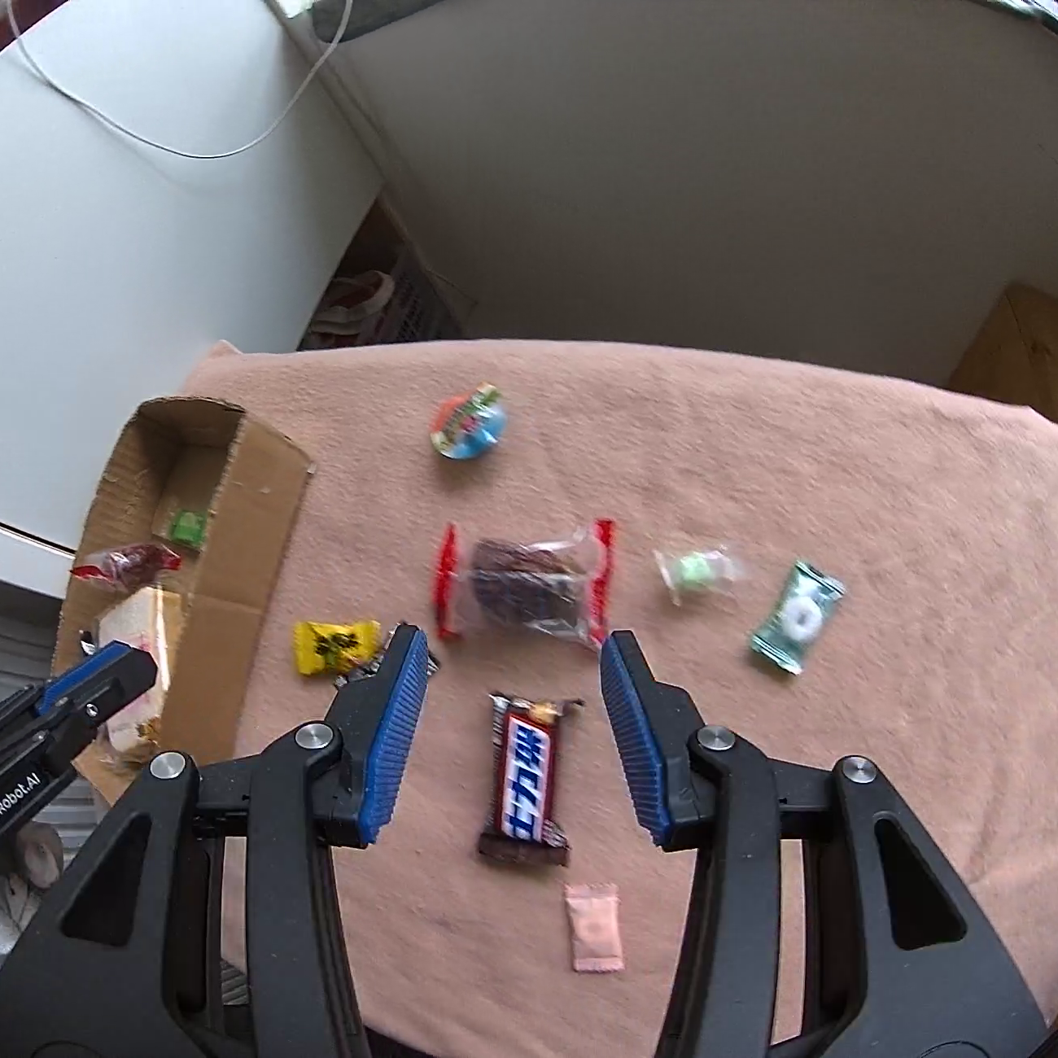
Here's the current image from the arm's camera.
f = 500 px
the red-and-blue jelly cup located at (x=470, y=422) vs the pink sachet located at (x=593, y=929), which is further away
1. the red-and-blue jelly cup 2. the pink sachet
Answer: 1. the red-and-blue jelly cup
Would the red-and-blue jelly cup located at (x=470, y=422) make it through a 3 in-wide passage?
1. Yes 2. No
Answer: 1. Yes
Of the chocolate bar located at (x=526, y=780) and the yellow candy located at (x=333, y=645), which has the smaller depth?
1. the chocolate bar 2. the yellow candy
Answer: 1. the chocolate bar
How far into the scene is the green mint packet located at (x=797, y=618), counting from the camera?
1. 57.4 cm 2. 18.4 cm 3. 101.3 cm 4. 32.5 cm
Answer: 2. 18.4 cm
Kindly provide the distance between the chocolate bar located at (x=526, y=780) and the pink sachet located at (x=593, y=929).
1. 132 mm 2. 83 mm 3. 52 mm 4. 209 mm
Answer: 2. 83 mm
